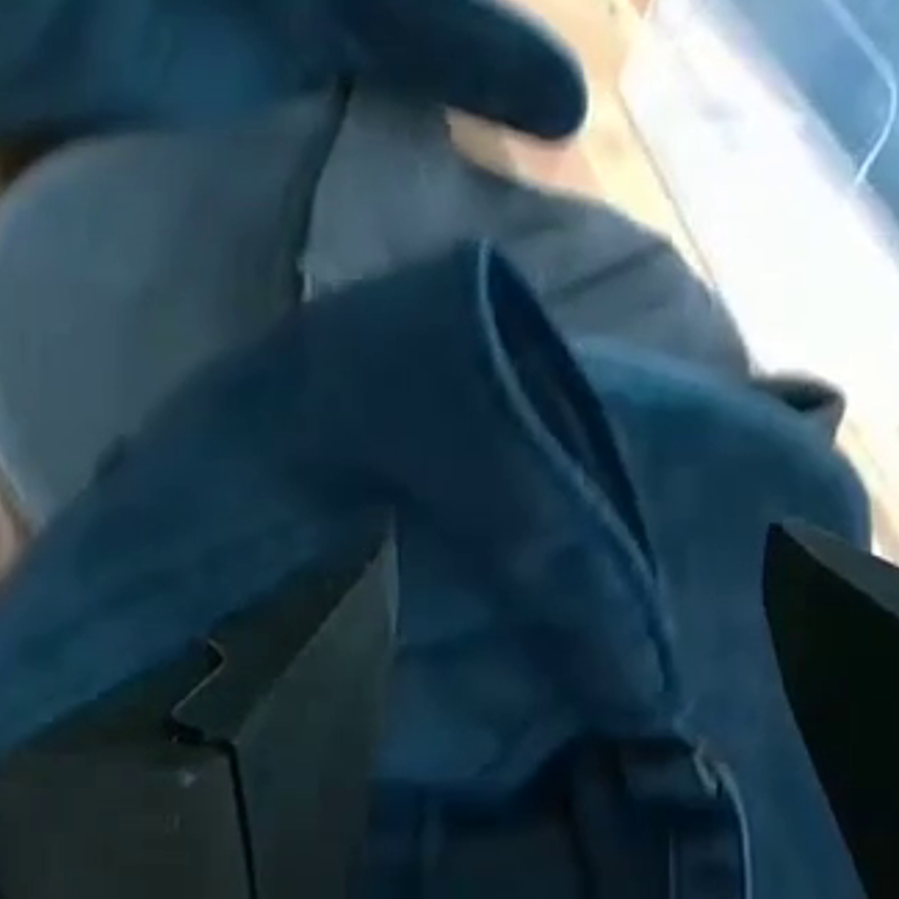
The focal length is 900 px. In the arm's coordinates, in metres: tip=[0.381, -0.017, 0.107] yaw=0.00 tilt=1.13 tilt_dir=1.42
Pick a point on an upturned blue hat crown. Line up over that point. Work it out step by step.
Upturned blue hat crown: pixel (496, 513)
Going straight down, the gripper lands at: (423, 796)
Error right in the picture ≈ -0.003 m
Error up in the picture ≈ 0.028 m
Picture right, in the arm's axes = (cos(yaw), sin(yaw)) = (cos(0.00), sin(0.00)) = (1.000, 0.000)
Picture up, in the arm's axes = (-sin(yaw), cos(yaw)) = (0.000, 1.000)
Move = error right × picture right + error up × picture up = -0.003 × (1.000, 0.000) + 0.028 × (0.000, 1.000) = (-0.003, 0.028) m
Target = tip + move = (0.381, -0.017) + (-0.003, 0.028) = (0.378, 0.011) m
Distance to move = √((-0.003)² + 0.028²) = 0.028 m
Lined up before the move (within 0.02 m)? 0.028 ≥ 0.02, so no
